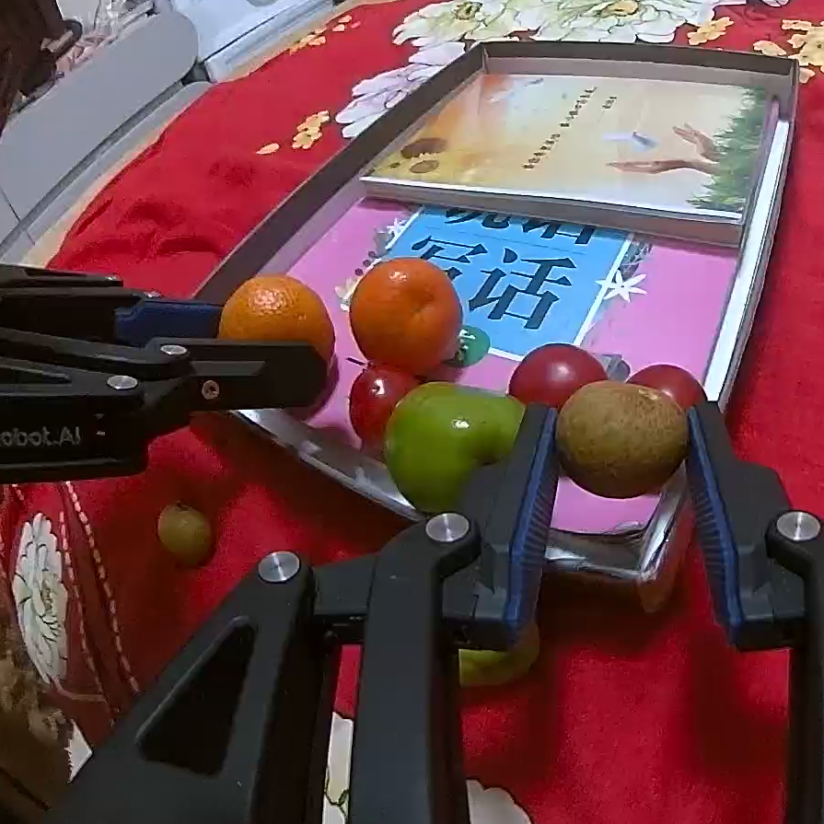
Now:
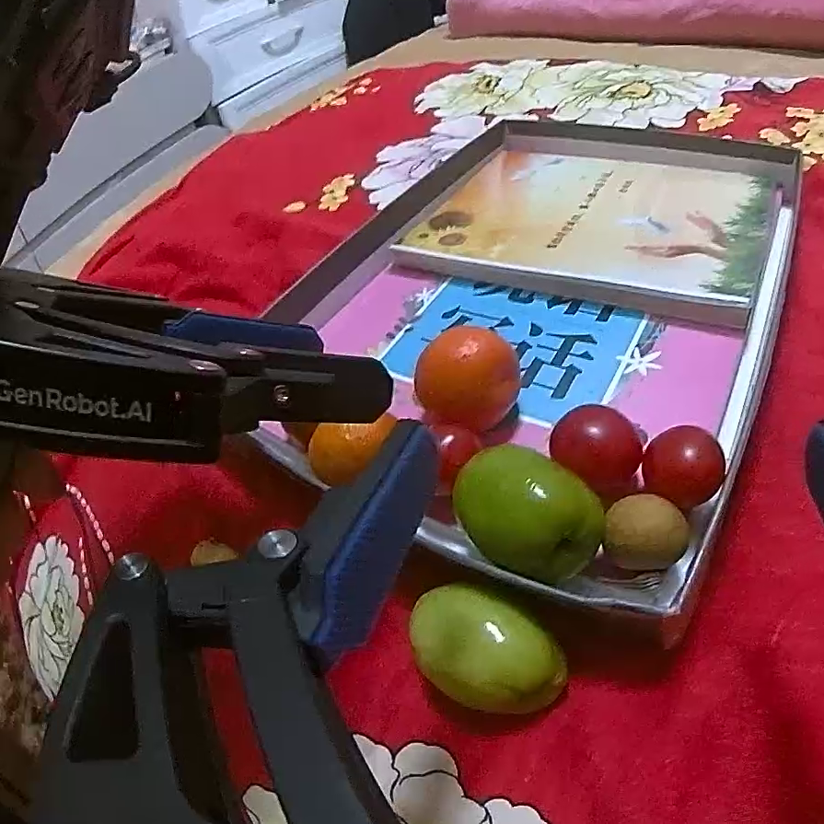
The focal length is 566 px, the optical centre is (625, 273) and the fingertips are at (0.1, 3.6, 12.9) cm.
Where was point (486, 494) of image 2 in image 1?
[419, 449]
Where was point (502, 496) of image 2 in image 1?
[435, 450]
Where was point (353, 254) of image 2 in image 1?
[321, 191]
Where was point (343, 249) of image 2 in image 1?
[308, 186]
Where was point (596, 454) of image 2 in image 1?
[560, 396]
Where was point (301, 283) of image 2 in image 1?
[261, 227]
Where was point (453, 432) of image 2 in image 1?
[387, 378]
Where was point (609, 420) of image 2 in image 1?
[577, 359]
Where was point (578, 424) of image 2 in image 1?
[543, 364]
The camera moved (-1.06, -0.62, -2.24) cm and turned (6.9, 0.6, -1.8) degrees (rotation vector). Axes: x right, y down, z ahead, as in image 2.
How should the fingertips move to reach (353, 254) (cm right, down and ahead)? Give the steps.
In image 1: (321, 191)
Lens distortion: too large to triangulate
Depth by eye ≈ 29.4 cm
Right of the camera ≈ -15.4 cm
Down from the camera ≈ -1.1 cm
Offset = (right, down, depth) − fingertips = (-15.4, -1.1, 29.4) − (0.1, 3.6, 12.9) = (-15.5, -4.7, 16.5) cm
Between the fingers? no
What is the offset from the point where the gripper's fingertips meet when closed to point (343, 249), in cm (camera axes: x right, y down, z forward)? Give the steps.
In image 1: (308, 186)
Lens distortion: too large to triangulate
Depth by eye ≈ 28.6 cm
Right of the camera ≈ -15.6 cm
Down from the camera ≈ -1.4 cm
Offset = (right, down, depth) − fingertips = (-15.6, -1.4, 28.6) − (0.1, 3.6, 12.9) = (-15.7, -5.0, 15.7) cm
Between the fingers? no
